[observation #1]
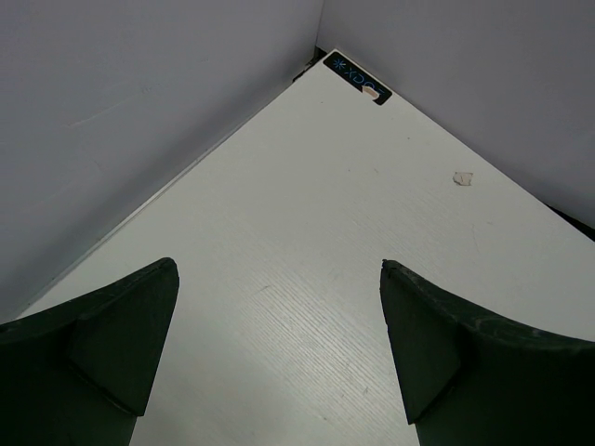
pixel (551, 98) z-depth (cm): 42.3
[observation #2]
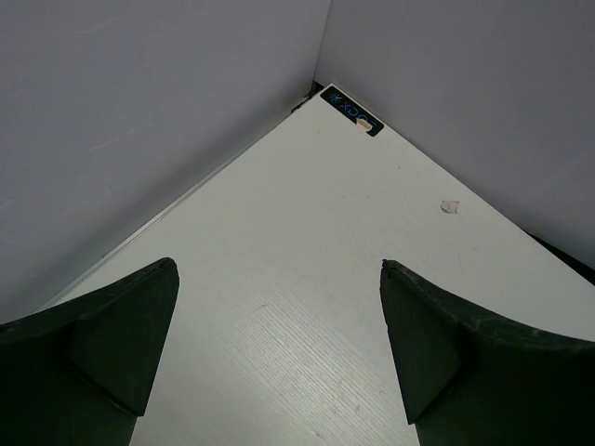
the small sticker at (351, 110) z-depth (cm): 58.0
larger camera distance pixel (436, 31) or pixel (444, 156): pixel (444, 156)
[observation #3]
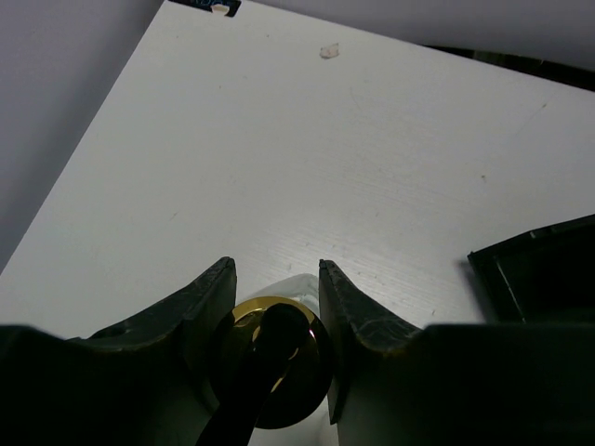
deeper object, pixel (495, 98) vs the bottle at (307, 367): pixel (495, 98)
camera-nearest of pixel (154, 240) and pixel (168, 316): pixel (168, 316)
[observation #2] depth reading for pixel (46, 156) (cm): 30.7
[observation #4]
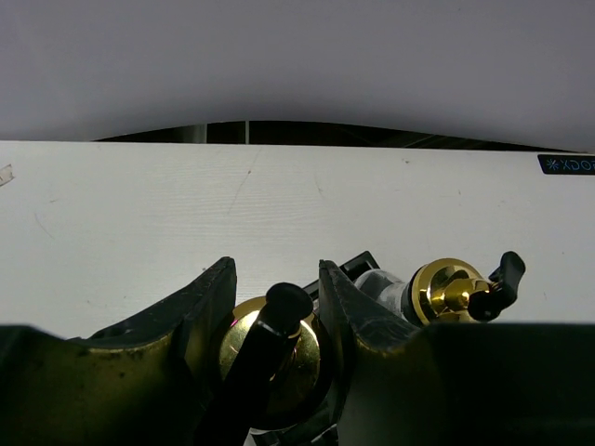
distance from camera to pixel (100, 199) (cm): 42.9
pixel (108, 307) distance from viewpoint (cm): 38.7
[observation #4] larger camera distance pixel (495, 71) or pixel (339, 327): pixel (495, 71)
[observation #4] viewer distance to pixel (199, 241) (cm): 42.5
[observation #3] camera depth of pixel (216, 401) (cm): 10.3
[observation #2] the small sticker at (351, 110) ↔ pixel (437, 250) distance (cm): 25.5
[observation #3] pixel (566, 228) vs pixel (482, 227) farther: pixel (482, 227)
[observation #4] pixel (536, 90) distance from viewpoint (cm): 45.1
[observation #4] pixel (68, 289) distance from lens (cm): 38.8
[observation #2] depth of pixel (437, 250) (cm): 49.8
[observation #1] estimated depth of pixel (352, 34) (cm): 52.0
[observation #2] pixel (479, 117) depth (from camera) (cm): 48.5
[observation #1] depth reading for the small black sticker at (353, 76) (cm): 54.0
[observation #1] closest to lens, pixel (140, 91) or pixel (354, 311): pixel (140, 91)
